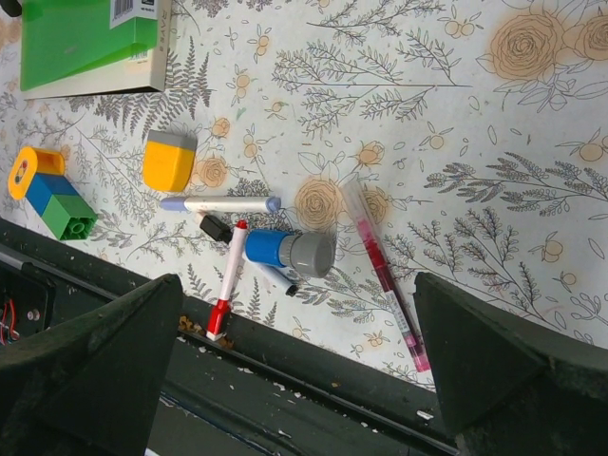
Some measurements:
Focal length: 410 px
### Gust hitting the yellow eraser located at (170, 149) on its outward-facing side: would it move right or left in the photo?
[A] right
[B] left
A

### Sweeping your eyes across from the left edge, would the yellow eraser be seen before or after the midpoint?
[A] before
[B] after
A

